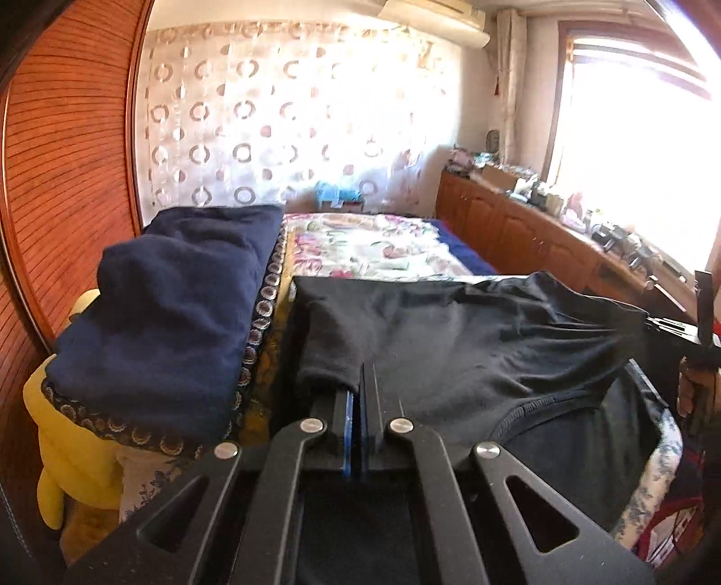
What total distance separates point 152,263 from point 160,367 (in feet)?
0.31

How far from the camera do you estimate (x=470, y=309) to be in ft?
1.10

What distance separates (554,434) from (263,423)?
10.09 inches

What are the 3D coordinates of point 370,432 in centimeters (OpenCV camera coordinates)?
(0.4, 4.1, 7.8)

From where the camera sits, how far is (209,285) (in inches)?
7.10

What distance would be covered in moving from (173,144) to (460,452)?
215.2 cm

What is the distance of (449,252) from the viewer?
1.19 m

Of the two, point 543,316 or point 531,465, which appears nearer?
point 531,465

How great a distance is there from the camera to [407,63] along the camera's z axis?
145.7cm

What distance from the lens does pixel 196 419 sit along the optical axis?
11.7cm

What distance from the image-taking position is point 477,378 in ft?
0.76

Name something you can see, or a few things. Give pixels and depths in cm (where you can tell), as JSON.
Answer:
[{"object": "yellow plush toy", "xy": [68, 428]}, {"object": "black garment", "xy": [451, 332], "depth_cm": 29.3}, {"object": "floral bedspread", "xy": [370, 242], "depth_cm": 117.0}, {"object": "folded navy blanket", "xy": [180, 305], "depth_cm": 16.1}, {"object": "wooden wardrobe", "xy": [59, 179]}]

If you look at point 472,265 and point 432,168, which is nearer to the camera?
point 472,265

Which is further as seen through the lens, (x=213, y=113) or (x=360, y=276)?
(x=213, y=113)

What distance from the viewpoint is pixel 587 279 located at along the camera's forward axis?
102.3 centimetres

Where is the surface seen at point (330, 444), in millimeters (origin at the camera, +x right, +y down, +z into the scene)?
(-9, 43, 74)

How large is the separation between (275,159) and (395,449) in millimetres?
2000

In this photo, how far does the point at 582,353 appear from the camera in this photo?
0.26m
